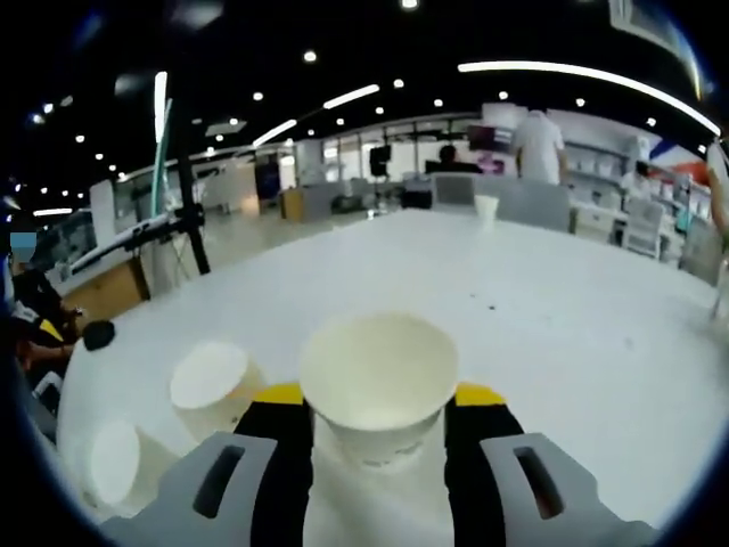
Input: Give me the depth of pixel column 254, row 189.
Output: 5239 millimetres
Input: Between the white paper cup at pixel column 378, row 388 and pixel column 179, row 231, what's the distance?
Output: 651 millimetres
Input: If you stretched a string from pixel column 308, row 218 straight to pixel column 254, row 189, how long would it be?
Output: 1861 millimetres
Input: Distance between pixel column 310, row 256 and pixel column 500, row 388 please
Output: 425 millimetres
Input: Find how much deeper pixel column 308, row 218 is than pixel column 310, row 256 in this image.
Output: 4480 millimetres
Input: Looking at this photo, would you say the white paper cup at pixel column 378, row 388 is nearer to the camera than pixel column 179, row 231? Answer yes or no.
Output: Yes
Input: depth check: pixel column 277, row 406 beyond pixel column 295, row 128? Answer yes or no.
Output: No
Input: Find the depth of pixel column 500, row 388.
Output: 165 millimetres
